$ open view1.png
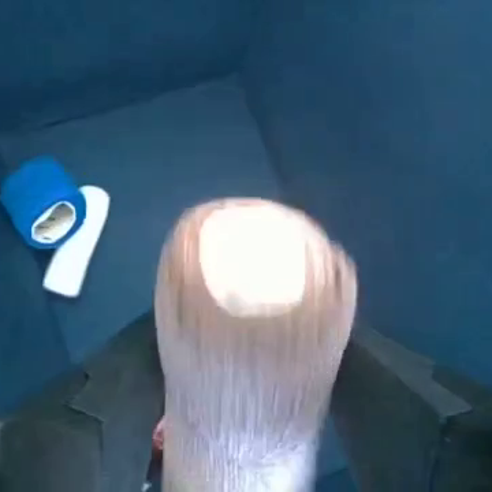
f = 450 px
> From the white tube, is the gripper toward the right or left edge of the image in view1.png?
Right.
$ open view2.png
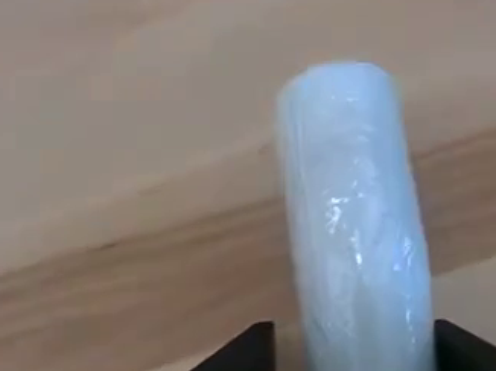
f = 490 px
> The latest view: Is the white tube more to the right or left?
Right.
